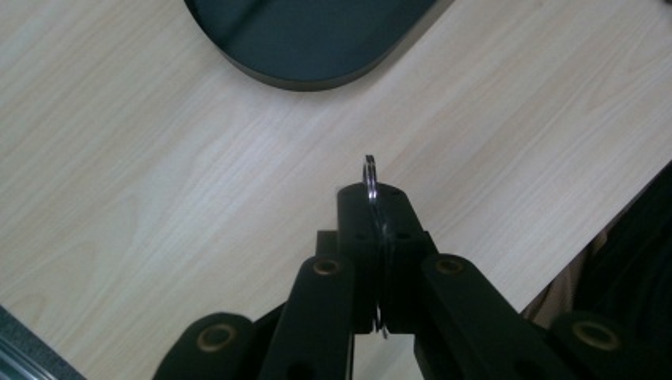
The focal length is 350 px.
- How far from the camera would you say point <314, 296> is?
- 6.4 centimetres
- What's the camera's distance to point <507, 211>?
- 24.6 centimetres
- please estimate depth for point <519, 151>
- 24.4 centimetres
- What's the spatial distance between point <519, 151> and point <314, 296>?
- 23.0 centimetres
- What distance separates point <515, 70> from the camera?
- 24.1 centimetres
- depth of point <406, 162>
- 24.0 centimetres
